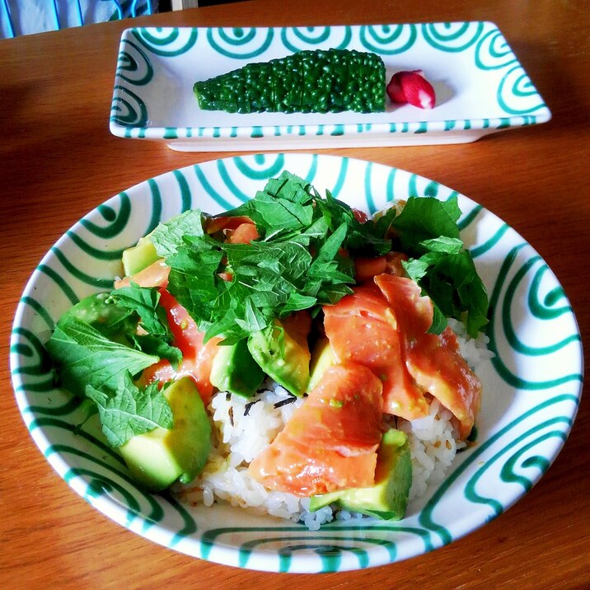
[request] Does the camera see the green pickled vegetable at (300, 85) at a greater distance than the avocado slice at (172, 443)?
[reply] yes
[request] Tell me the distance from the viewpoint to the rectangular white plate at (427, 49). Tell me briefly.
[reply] Estimated at 23.8 in.
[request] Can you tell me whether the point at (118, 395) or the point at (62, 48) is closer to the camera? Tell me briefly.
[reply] The point at (118, 395) is closest.
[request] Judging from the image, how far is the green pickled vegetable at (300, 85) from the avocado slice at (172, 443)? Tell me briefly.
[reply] Straight line: 11.0 in.
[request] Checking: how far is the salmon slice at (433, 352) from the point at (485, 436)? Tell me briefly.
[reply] Straight line: 1.4 in.
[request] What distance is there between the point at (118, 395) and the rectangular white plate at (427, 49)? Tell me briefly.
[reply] approx 14.3 in
